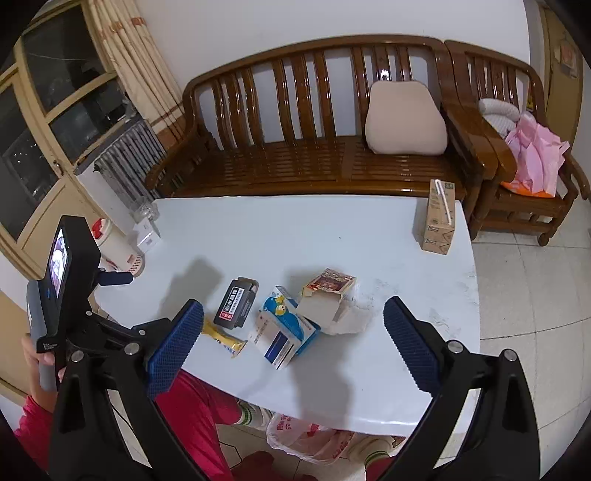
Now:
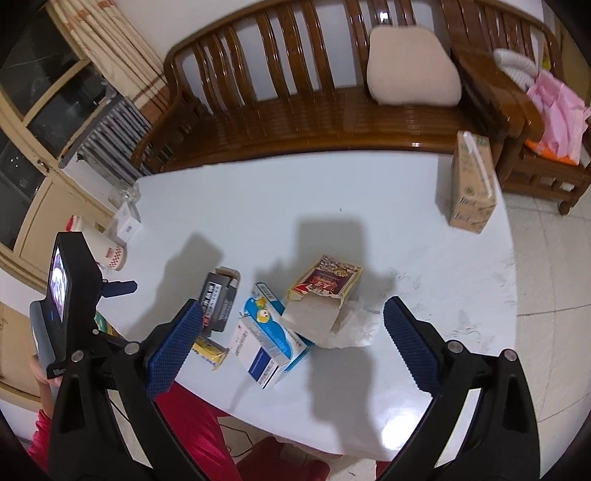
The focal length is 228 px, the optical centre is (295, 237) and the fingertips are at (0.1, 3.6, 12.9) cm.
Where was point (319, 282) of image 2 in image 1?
[325, 284]
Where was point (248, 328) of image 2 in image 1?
[268, 318]
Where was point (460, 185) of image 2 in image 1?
[428, 217]
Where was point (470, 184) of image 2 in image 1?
[436, 216]
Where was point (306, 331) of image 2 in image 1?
[315, 318]
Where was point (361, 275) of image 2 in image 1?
[354, 282]
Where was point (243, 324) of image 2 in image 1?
[265, 315]
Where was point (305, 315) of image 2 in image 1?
[314, 307]
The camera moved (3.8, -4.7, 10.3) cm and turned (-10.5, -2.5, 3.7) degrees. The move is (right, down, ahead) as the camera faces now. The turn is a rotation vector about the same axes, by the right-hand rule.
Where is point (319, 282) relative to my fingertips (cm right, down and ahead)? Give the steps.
In image 1: (325, 284)
Lens distortion: small
With the camera's turn undone = (325, 284) rotated by (10.5, 2.5, -3.7) degrees = (336, 239)
Parallax in y = 239 - 282 = -43 px
Pixels from centre = 239 - 237 = 2 px
Depth = (focal length * move down - pixels from centre * move ahead) / parallax = (228 * (-4.7) - 2 * 10.3) / (-43) = (-1071.6 - 20.6) / (-43) = -1092.2 / (-43) = 25.4 cm
Right of the camera = (x - centre x) * depth / focal length = (319 - 295) * 25.4 / 228 = 2.7 cm
Down from the camera = (y - centre y) * depth / focal length = (282 - 237) * 25.4 / 228 = 5.0 cm
From the fingertips = (right, down, depth) - fingertips = (2.7, 5.0, 25.4) - (0.1, 3.6, 12.9) = (2.6, 1.4, 12.5) cm
Between the fingers? no
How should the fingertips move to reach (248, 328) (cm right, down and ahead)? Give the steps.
In image 1: (268, 318)
Lens distortion: small
With the camera's turn undone = (268, 318) rotated by (10.5, 2.5, -3.7) degrees = (283, 274)
Parallax in y = 274 - 328 = -54 px
Pixels from centre = 274 - 237 = 37 px
Depth = (focal length * move down - pixels from centre * move ahead) / parallax = (228 * (-4.7) - 37 * 10.3) / (-54) = (-1071.6 - 381.1) / (-54) = -1452.7 / (-54) = 26.9 cm
Right of the camera ≈ -6.1 cm
Down from the camera ≈ 11.5 cm
From the fingertips = (right, down, depth) - fingertips = (-6.1, 11.5, 26.9) - (0.1, 3.6, 12.9) = (-6.2, 7.9, 14.0) cm
Between the fingers? no
